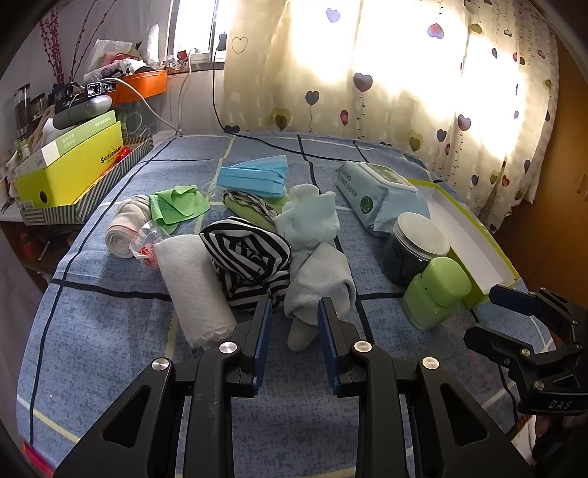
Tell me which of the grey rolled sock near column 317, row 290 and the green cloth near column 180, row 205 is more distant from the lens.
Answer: the green cloth
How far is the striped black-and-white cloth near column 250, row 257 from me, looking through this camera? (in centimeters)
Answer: 17.1 centimeters
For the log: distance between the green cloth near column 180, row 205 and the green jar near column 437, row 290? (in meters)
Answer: 0.302 meters
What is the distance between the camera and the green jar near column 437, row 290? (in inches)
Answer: 6.5 inches
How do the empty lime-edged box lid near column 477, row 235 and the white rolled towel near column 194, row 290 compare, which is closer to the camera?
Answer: the white rolled towel
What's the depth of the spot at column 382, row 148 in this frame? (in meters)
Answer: 0.593 meters
